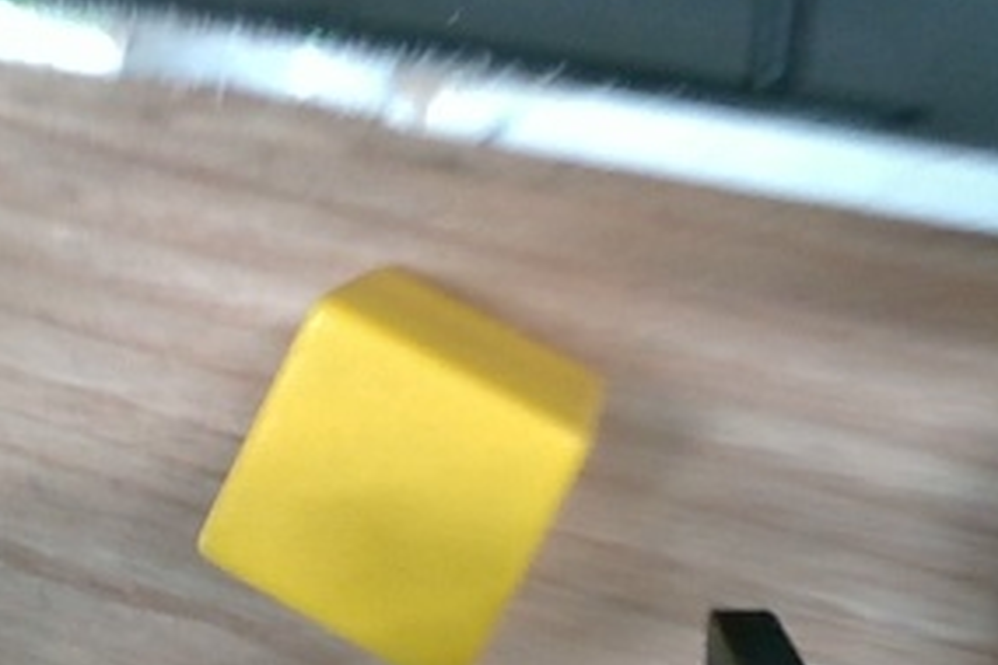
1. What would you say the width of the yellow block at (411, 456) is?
0.050 m
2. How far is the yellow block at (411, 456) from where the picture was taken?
0.220 m
